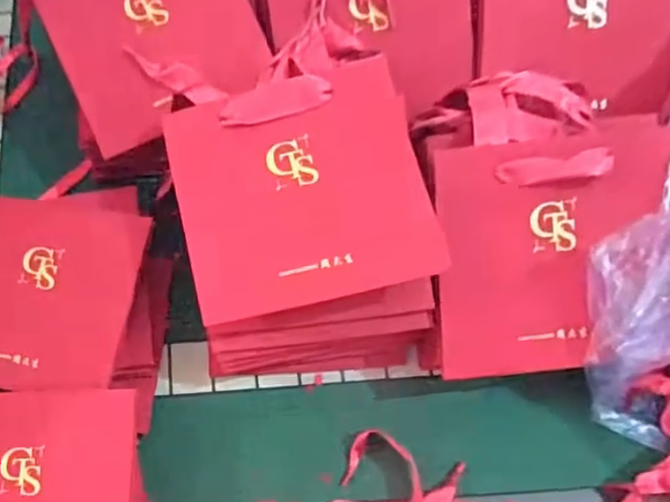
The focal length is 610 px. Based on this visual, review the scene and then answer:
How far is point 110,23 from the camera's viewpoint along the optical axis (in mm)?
444

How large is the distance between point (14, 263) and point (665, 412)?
0.45 metres

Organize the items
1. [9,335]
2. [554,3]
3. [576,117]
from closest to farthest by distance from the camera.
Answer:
1. [9,335]
2. [576,117]
3. [554,3]

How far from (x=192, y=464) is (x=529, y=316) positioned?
9.28 inches

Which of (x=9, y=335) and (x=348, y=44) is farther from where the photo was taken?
(x=348, y=44)

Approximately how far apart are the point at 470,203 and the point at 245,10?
214 mm

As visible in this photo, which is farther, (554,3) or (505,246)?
(554,3)

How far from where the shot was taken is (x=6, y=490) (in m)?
0.32

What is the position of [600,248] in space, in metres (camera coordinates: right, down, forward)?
(0.142, 0.003, 0.383)

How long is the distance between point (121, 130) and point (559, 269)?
0.991 feet

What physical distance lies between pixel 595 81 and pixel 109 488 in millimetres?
437

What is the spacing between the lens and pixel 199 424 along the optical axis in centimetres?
40.6

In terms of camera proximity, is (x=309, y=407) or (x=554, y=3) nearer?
(x=309, y=407)

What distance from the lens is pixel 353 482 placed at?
1.297 feet

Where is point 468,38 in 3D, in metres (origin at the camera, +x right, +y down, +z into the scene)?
(0.087, -0.146, 0.492)

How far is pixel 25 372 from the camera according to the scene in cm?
36.5

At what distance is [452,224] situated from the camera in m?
0.39

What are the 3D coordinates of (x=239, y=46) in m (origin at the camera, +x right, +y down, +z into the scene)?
(-0.073, -0.143, 0.458)

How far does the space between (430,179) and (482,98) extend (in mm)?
61

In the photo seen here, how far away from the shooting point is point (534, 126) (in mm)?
414

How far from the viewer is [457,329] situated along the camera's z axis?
396 millimetres

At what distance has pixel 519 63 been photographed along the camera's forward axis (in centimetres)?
49.6

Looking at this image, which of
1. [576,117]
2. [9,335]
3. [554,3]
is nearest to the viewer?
[9,335]
